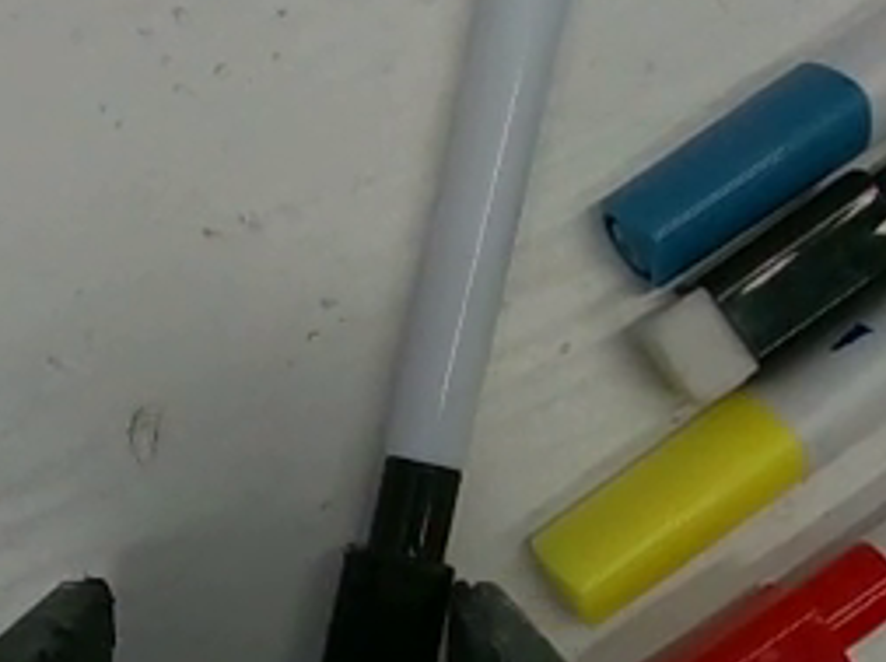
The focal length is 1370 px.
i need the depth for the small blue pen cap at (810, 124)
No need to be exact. 15 cm
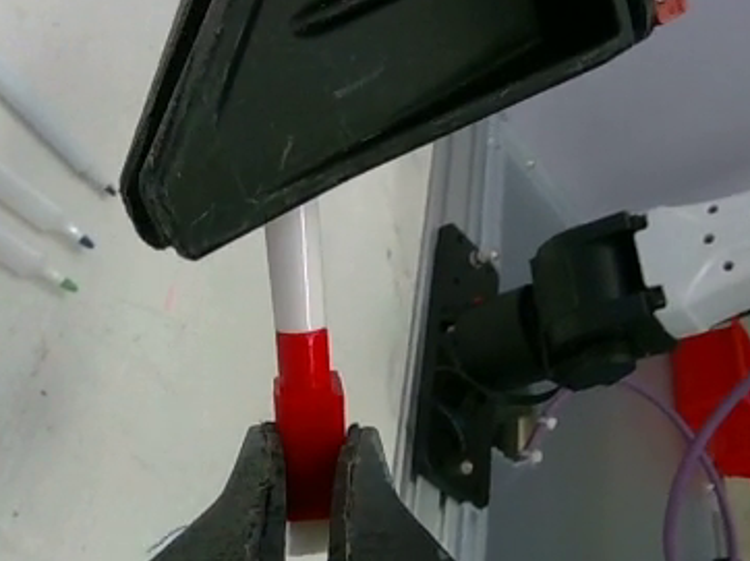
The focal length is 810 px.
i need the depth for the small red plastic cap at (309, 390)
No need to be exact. 14 cm
